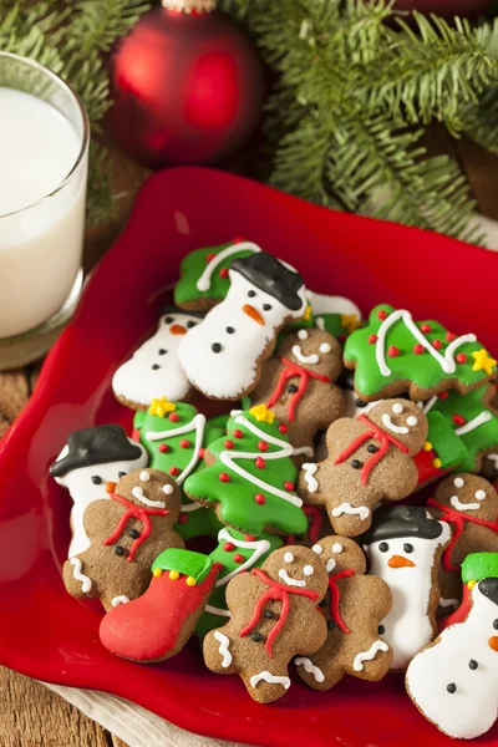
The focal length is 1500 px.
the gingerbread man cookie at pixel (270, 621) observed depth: 0.541 meters
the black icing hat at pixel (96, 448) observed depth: 0.580 meters
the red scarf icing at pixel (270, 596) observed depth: 0.543 meters
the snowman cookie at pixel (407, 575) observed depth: 0.558 meters
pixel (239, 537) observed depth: 0.566 meters
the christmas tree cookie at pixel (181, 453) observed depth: 0.587 meters
